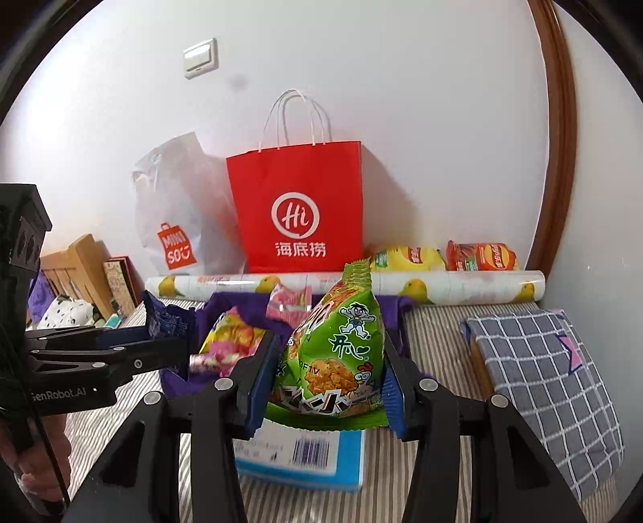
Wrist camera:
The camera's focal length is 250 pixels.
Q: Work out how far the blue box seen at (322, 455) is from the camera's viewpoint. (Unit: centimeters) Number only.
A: 17.1
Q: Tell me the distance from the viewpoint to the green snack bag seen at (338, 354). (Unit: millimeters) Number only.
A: 91
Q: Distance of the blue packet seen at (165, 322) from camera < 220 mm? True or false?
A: True
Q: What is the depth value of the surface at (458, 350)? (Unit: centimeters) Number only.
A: 32.7
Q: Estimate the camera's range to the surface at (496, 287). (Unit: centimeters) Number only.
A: 37.7
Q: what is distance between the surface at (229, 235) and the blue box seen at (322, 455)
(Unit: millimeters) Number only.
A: 429
